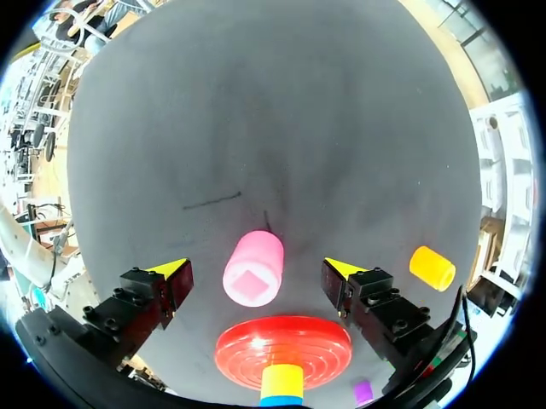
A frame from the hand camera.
[request] Does the spot at 166,228 appear deeper in the image than the spot at 245,91?
[reply] yes
[request] Quick one: depth of the spot at 270,130? Report lengths in inches. Roughly is fine.
[reply] 5 in
[request] Checking: how far is the spot at 269,51 from my camera right now? Report lengths in inches. Roughly is fine.
[reply] 5 in
[request] Is the spot at 391,104 less than 8 in away from where the picture was taken?
[reply] yes
